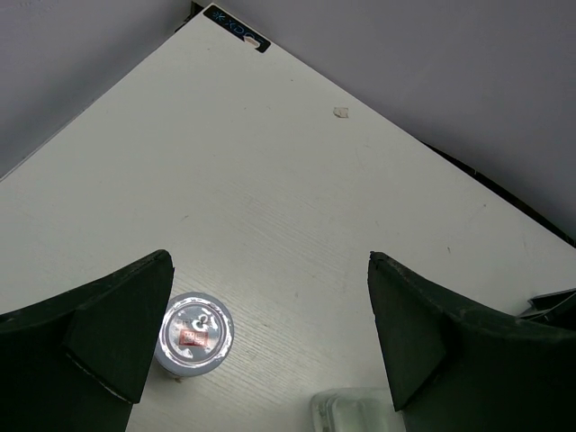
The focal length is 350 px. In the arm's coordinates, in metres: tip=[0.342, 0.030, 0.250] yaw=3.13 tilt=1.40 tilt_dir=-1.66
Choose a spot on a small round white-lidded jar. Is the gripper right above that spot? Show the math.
Small round white-lidded jar: pixel (196, 330)
Where the gripper would land: (203, 324)
Error right in the image ≈ -0.005 m
Error up in the image ≈ -0.005 m
Image right, in the arm's axes = (cos(yaw), sin(yaw)) = (cos(3.13), sin(3.13)) = (-1.000, 0.012)
Image up, in the arm's axes = (-sin(yaw), cos(yaw)) = (-0.012, -1.000)
Move = error right * image right + error up * image up = -0.005 * (-1.000, 0.012) + (-0.005) * (-0.012, -1.000) = (0.005, 0.005) m
Target = tip + move = (0.342, 0.030) + (0.005, 0.005) = (0.347, 0.035) m
Length of the move = sqrt(0.005^2 + 0.005^2) = 0.007 m
Lined up (within 0.02 m)? 0.007 < 0.02, so yes
